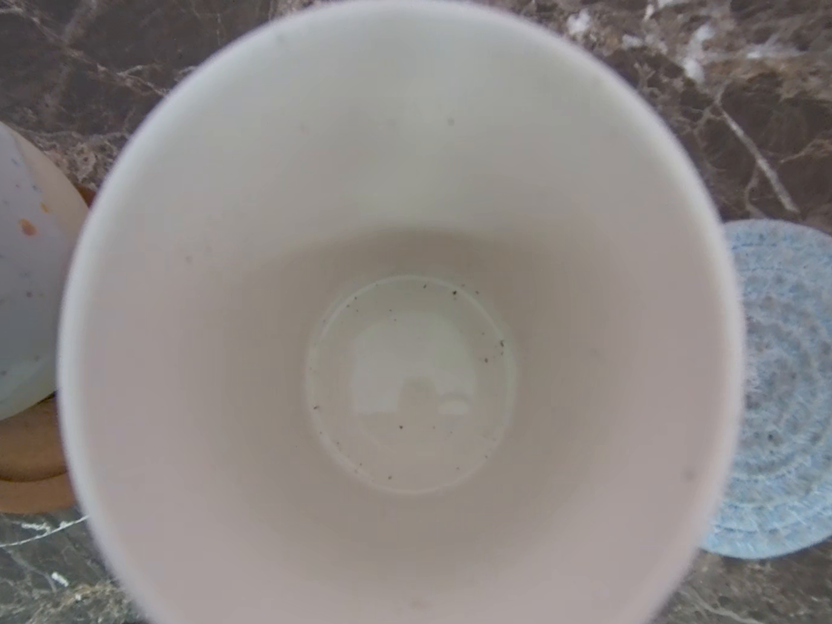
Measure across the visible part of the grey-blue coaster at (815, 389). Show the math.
Actual size ≈ 10.1 cm
Opposite edges: (803, 548), (826, 235)
Apparent size = √((826 - 803)² + (548 - 235)²) = 314 px
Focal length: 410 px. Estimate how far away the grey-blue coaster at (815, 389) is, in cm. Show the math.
Distance from the camera = focal length × actual size / apparent size = 410 × 10.1 / 314 = 13.2 cm
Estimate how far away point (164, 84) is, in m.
0.150
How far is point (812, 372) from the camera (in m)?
0.139
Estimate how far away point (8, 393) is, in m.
0.109
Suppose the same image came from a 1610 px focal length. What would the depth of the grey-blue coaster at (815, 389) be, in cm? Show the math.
Distance from the camera = focal length × actual size / apparent size = 1610 × 10.1 / 314 = 51.8 cm
